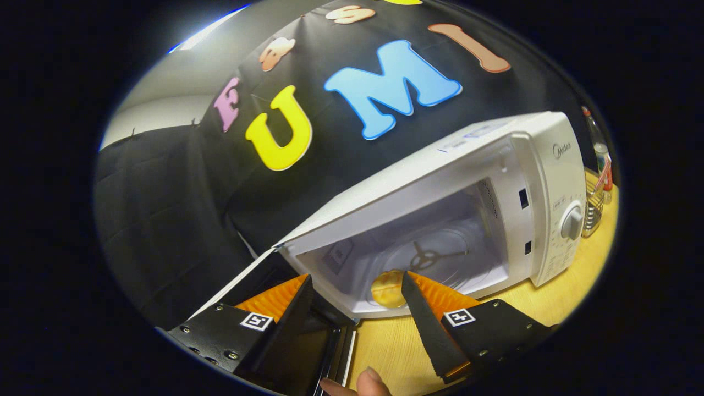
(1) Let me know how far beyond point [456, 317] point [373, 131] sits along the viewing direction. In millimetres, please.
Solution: 394
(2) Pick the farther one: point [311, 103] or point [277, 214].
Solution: point [277, 214]
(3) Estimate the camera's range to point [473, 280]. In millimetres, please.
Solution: 204
